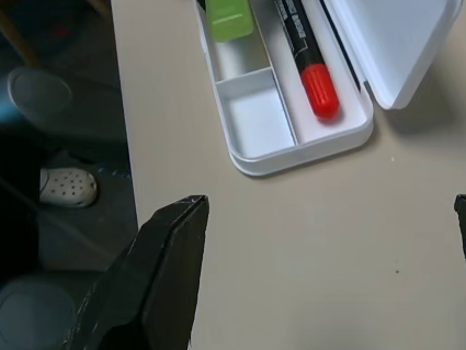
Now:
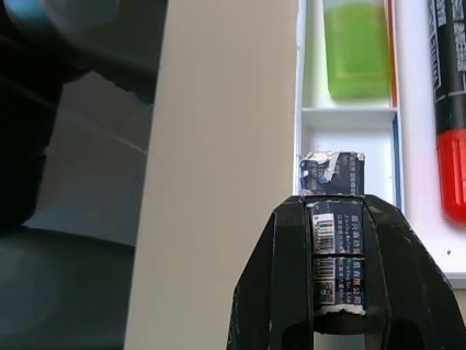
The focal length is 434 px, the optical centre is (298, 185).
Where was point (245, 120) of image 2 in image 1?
[184, 104]
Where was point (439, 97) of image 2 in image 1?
[294, 55]
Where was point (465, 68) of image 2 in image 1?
[304, 36]
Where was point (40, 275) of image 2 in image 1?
[56, 302]
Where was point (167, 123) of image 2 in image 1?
[135, 120]
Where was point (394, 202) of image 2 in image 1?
[285, 119]
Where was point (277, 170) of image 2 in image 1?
[212, 124]
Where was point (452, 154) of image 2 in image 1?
[309, 80]
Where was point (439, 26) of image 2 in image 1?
[284, 20]
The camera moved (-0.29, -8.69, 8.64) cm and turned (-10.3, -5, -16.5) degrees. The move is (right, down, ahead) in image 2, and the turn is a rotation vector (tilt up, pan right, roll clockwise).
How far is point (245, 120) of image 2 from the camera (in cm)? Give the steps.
In image 1: (184, 104)
Lens distortion: small
Corrected for the turn = (184, 104) rotated by (10.3, 5, 16.5) degrees = (258, -3)
Parallax in y = -3 − 120 = -123 px
Pixels from centre = -3 − 185 = -188 px
Depth = (focal length × move down − pixels from centre × move ahead) / parallax = (434 × (-8.69) − (-188) × 8.64) / (-123) = (-3771.46 − (-1624.32)) / (-123) = -2147.14 / (-123) = 17.5 cm
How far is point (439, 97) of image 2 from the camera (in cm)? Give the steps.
In image 1: (294, 55)
Lens distortion: small
Corrected for the turn = (294, 55) rotated by (10.3, 5, 16.5) degrees = (385, -26)
Parallax in y = -26 − 97 = -123 px
Pixels from centre = -26 − 185 = -211 px
Depth = (focal length × move down − pixels from centre × move ahead) / parallax = (434 × (-8.69) − (-211) × 8.64) / (-123) = (-3771.46 − (-1823.04)) / (-123) = -1948.42 / (-123) = 15.8 cm
